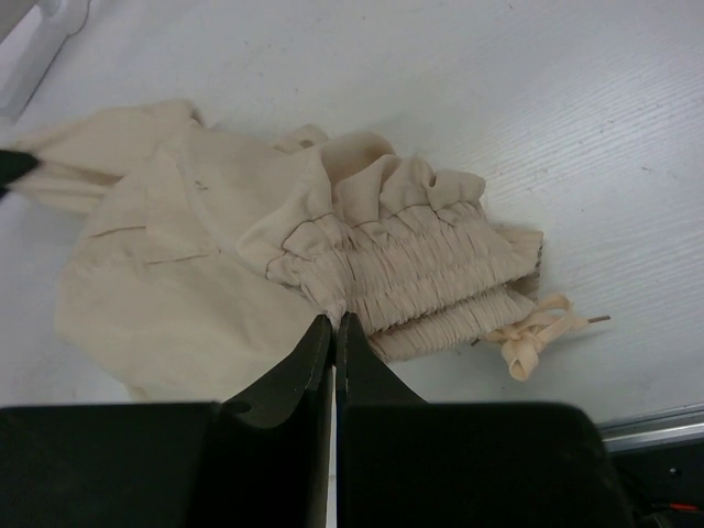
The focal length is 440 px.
camera-to-spot at (x=168, y=391) distance: 363 mm.
lens-to-spot at (x=623, y=446) distance: 294 mm.
camera range to the spot at (x=564, y=54): 310 mm.
measured depth of the spot at (x=243, y=72): 436 mm.
the spot at (x=558, y=154) depth (from camera): 312 mm.
